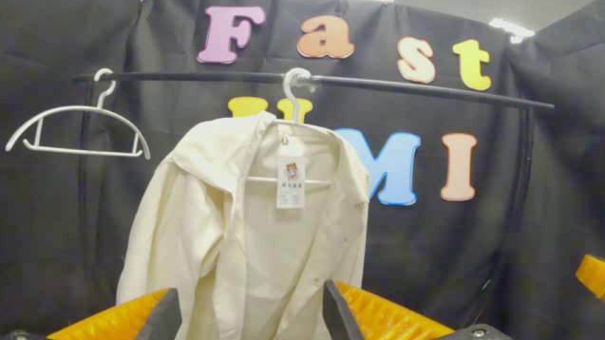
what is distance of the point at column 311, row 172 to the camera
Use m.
Its depth is about 0.546m.
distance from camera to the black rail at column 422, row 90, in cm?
Estimated at 46.6cm.
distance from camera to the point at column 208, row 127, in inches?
Roughly 14.6in.
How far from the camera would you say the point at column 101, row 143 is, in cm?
Looks like 106.3cm.
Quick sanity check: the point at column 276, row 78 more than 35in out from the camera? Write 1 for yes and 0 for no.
0
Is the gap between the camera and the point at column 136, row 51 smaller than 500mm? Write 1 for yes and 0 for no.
0
